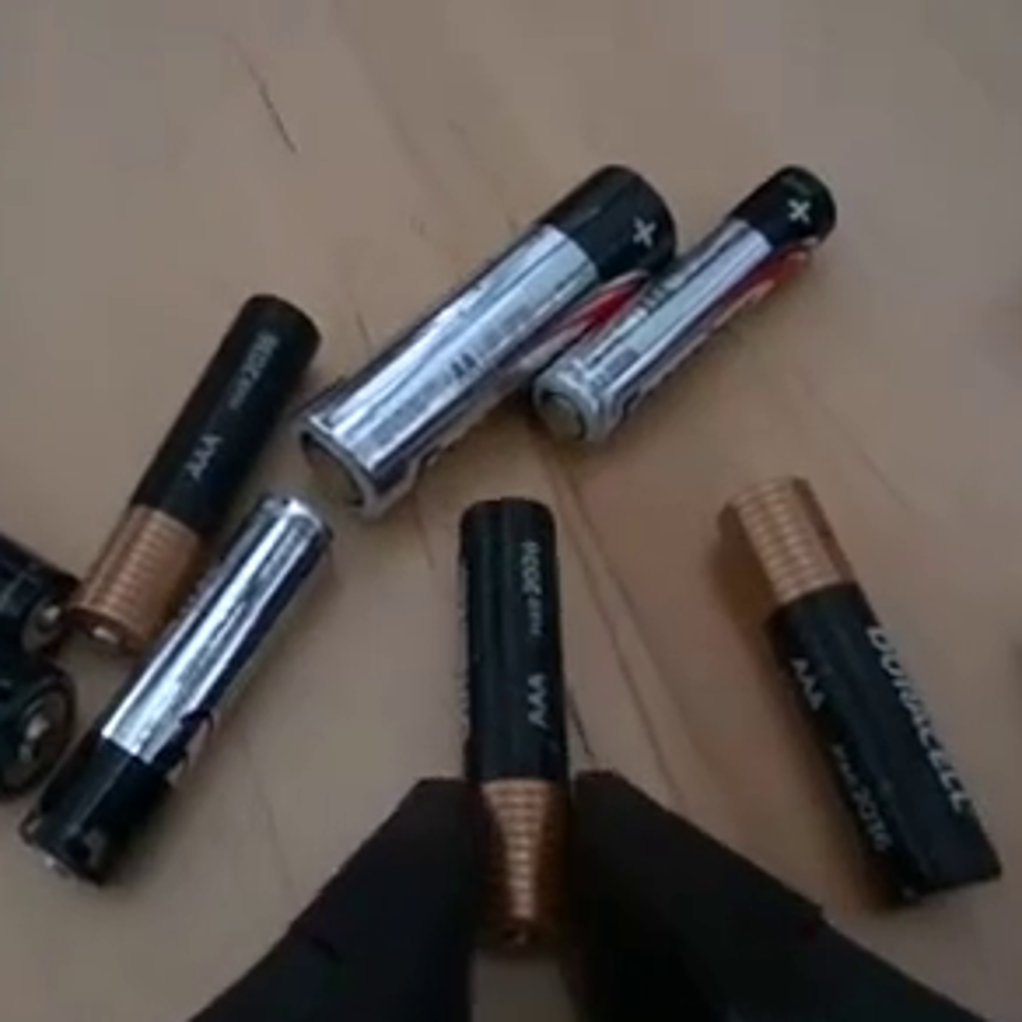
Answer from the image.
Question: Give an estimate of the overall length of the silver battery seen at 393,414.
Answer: 0.049 metres.

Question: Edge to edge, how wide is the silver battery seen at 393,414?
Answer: 0.012 metres.

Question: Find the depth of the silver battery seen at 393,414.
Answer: 0.117 metres.

